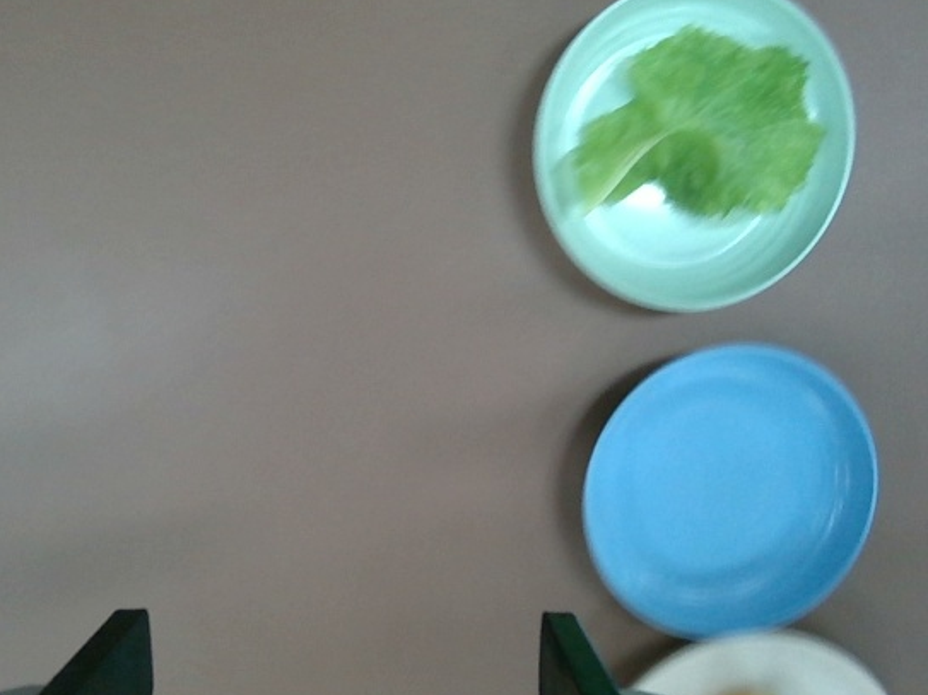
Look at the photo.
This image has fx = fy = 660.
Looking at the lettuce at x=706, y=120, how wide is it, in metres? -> 0.136 m or so.
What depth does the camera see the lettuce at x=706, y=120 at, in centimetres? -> That's 40.5 cm.
